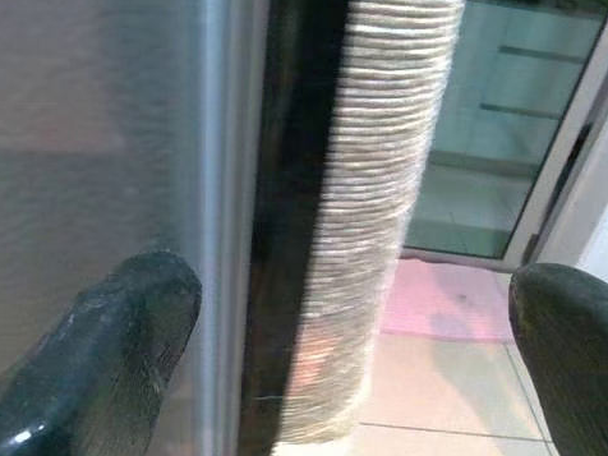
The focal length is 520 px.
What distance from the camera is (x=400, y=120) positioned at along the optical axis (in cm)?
9.2

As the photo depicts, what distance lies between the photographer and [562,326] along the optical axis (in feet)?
0.267

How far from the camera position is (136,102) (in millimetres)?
95

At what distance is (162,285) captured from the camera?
3.60 inches

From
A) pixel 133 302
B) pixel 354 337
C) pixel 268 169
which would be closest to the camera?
pixel 133 302

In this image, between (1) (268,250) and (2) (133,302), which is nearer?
(2) (133,302)

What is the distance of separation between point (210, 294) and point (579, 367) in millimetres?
73

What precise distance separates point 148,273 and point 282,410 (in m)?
0.064

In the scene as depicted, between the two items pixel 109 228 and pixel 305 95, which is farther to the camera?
pixel 109 228

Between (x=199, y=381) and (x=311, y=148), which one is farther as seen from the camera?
(x=199, y=381)

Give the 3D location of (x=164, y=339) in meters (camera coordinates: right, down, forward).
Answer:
(-0.024, 0.019, 0.088)

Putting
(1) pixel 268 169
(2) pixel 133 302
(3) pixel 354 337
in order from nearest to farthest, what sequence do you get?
(2) pixel 133 302 → (1) pixel 268 169 → (3) pixel 354 337

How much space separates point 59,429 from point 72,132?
5.9 cm

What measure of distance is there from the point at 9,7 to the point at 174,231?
50 millimetres

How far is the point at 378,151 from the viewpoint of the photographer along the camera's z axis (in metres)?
0.094

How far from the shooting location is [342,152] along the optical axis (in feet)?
0.303

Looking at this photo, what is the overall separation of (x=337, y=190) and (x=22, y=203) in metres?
0.065

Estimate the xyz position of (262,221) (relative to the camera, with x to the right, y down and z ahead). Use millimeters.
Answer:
(-8, -1, 102)

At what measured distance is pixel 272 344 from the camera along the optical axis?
0.394 feet

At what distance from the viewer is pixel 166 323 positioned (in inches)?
3.54

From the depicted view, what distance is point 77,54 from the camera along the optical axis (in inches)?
3.48

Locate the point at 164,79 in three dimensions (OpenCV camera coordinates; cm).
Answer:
(-2.5, -2.7, 9.3)
